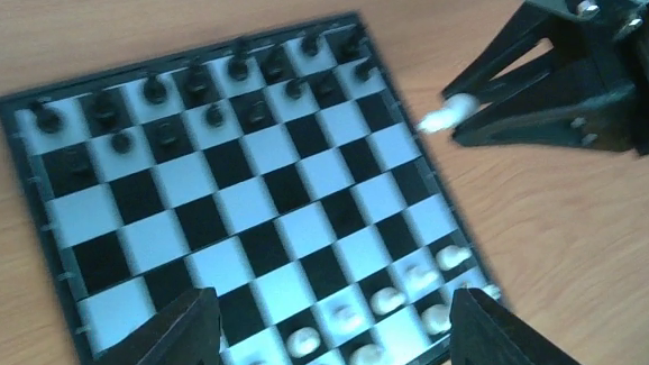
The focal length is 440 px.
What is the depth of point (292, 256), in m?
0.301
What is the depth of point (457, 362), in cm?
9.1
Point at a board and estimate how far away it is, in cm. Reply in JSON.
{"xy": [255, 166], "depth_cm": 31.4}
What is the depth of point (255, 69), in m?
0.338
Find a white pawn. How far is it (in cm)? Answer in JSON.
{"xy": [303, 340], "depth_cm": 28.1}
